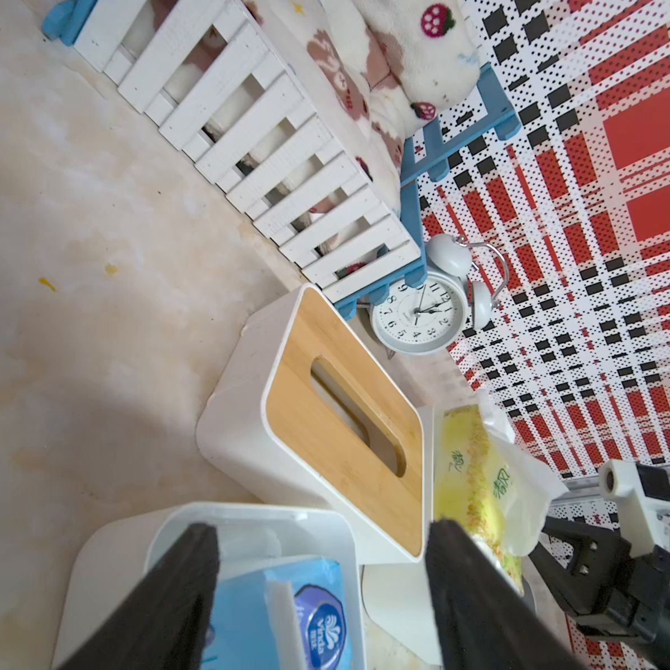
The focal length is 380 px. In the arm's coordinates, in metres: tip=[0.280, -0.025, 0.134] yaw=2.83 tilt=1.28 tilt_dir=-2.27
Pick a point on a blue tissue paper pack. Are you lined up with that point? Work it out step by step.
Blue tissue paper pack: at (248, 636)
Where the gripper would land if lowered vertically: (87, 576)
Gap right in the image ≈ 0.036 m
Gap up in the image ≈ -0.019 m
Image right, in the arm's axes = (cos(yaw), sin(yaw)) = (cos(2.83), sin(2.83)) = (-0.952, 0.307)
Image up, in the arm's axes = (-sin(yaw), cos(yaw)) = (-0.307, -0.952)
Move = gap right * image right + gap up * image up = 0.036 * (-0.952, 0.307) + (-0.019) * (-0.307, -0.952) = (-0.028, 0.029) m
Goal = tip + move = (0.280, -0.025) + (-0.028, 0.029) = (0.252, 0.004) m
Length of the move = sqrt((-0.028)^2 + 0.029^2) = 0.040 m
Lined up (within 0.02 m)? 0.040 >= 0.02, so no
